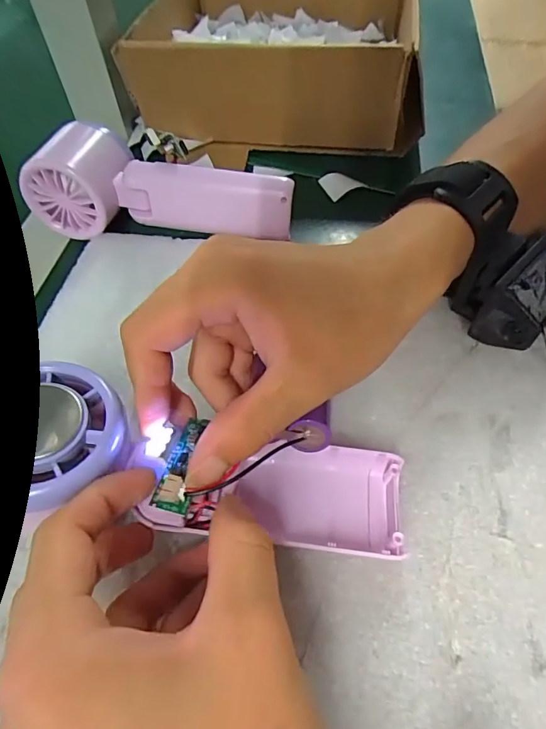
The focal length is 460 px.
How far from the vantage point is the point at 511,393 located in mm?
222

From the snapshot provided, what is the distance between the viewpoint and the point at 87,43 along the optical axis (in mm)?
333

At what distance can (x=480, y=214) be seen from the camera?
214 millimetres

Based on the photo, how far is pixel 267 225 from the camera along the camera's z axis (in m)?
0.288

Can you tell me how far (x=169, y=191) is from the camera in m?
0.282

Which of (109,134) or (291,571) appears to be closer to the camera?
(291,571)

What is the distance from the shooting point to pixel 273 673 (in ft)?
0.360

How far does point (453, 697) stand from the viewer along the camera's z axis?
0.156 meters

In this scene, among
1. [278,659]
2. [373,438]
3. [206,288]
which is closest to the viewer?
[278,659]

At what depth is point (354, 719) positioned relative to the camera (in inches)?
6.10

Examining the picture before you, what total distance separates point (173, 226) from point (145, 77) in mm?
124

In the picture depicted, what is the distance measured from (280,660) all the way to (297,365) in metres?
0.087

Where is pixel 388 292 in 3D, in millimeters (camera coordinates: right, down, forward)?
(45, -28, 178)

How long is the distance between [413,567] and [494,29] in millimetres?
901

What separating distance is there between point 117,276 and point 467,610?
0.247 m

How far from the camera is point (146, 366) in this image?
15.9 cm

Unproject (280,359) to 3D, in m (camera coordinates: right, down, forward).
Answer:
(0.003, -0.002, 0.161)

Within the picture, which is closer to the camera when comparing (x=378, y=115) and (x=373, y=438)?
(x=373, y=438)

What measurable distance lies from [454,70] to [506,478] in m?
0.408

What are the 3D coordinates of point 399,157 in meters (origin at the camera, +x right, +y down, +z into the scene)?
(0.096, -0.159, 0.353)

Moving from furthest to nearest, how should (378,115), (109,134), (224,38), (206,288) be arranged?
(224,38) → (378,115) → (109,134) → (206,288)

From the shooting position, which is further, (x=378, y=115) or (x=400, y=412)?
(x=378, y=115)

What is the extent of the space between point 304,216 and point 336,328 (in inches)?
7.11
